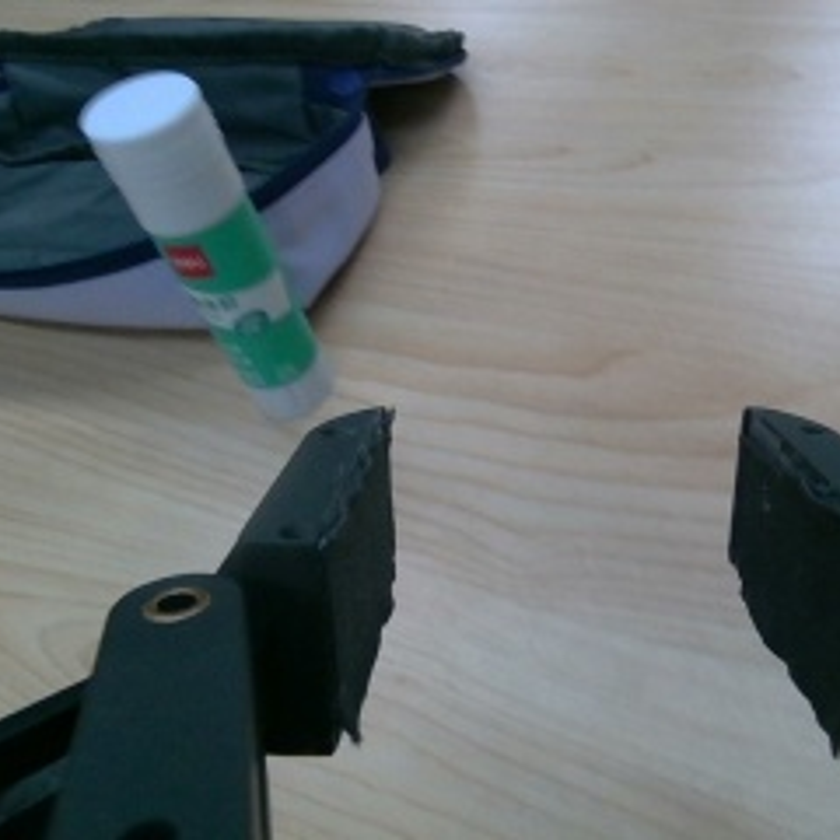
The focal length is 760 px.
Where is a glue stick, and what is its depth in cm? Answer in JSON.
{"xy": [208, 239], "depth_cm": 17.5}
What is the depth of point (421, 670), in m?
0.174
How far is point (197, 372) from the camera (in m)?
0.245
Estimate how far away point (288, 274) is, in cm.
23.7
